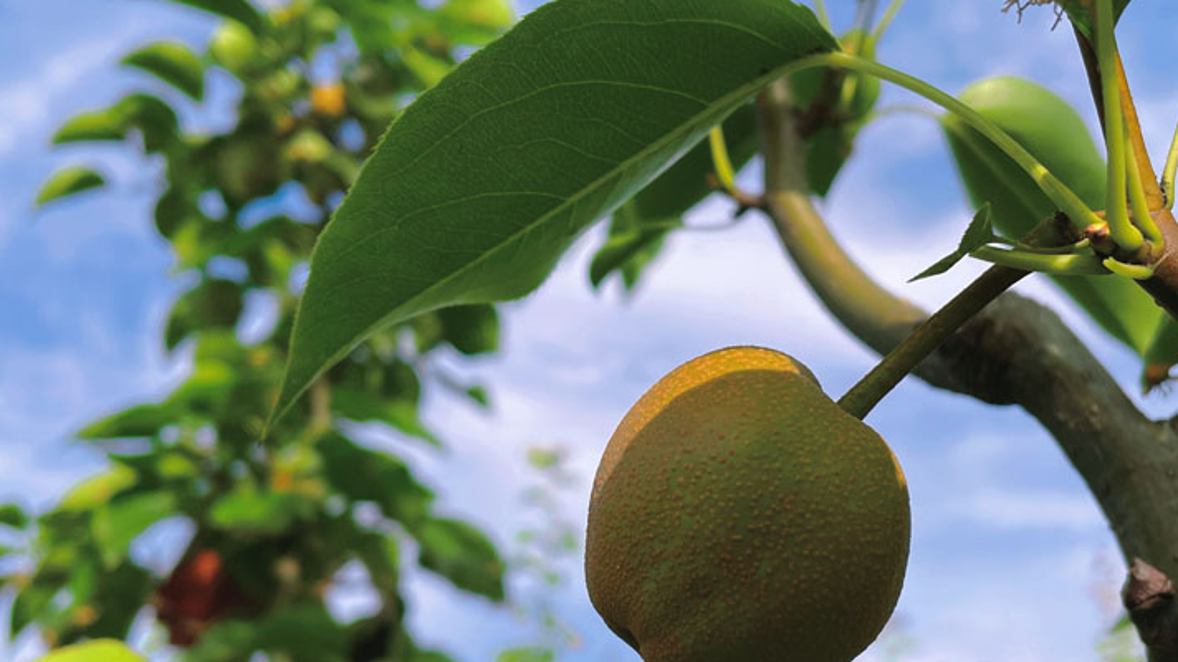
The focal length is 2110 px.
**For this image, is the large green leaf located at (538, 148) less than 5 inches away from the camera?
a) No
b) Yes**
a

**Give the depth of the unripe fruit located at (747, 527) relative to the camera.
a) 11 inches
b) 16 inches
c) 25 inches**
a

**Depth to the pear stem located at (928, 338), please.
a) 24 inches
b) 2 inches
c) 5 inches
d) 11 inches**
d

**How far does the camera sit from the leaf stem located at (981, 128)?
a) 17 inches
b) 11 inches**
b

**Who's closer to the camera, the surface at (624, 568) or the surface at (1137, 447)?
a) the surface at (624, 568)
b) the surface at (1137, 447)**
a

**what depth is the surface at (440, 169) at
a) 11 inches
b) 23 inches**
a

**Estimate how far the surface at (440, 169) lies from the pear stem located at (928, 338) in the physical scene. Round it.**
3 inches

